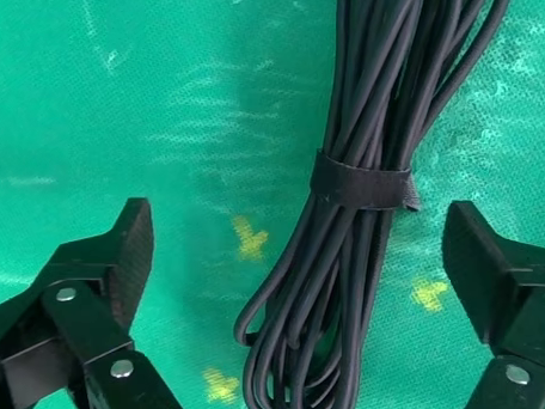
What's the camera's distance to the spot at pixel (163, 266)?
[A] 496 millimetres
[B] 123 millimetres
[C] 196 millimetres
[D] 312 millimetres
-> C
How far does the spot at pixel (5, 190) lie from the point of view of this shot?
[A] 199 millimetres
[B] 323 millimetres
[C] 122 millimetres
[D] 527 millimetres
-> A
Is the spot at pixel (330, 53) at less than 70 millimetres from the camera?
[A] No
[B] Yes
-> A
